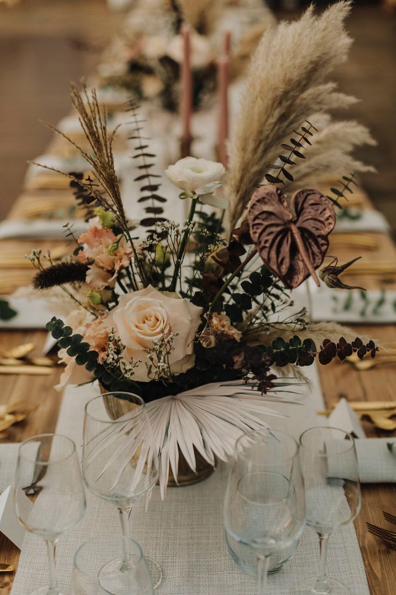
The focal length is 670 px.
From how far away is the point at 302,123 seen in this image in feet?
3.13

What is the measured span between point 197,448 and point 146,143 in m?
1.88

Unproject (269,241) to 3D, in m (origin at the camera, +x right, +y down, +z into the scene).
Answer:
(0.08, -0.06, 0.78)

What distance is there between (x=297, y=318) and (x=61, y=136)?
2119mm

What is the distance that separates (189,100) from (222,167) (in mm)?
1161

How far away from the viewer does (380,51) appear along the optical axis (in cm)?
688

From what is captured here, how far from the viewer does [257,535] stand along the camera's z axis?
0.78 meters

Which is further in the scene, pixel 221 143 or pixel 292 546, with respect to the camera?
pixel 221 143

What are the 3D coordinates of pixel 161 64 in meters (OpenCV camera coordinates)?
(-0.14, -0.86, 2.45)

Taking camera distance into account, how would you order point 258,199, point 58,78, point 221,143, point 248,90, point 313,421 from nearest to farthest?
point 258,199, point 248,90, point 313,421, point 221,143, point 58,78

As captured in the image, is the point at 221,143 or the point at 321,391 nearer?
the point at 321,391

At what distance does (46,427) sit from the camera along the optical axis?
1243mm

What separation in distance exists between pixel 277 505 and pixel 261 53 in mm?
607

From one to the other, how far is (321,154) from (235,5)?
3.68 m

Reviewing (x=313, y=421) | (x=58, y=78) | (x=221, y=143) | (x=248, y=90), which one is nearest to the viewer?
(x=248, y=90)

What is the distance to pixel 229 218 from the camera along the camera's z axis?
1002mm

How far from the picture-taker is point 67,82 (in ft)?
18.3

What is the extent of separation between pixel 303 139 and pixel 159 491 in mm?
589

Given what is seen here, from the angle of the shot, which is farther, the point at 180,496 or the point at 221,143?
the point at 221,143

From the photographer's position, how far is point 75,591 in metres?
0.83

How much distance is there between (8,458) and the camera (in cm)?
110

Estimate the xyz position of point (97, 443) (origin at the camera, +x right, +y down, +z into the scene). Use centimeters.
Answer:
(-12, 18, 82)

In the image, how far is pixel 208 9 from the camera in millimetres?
2547
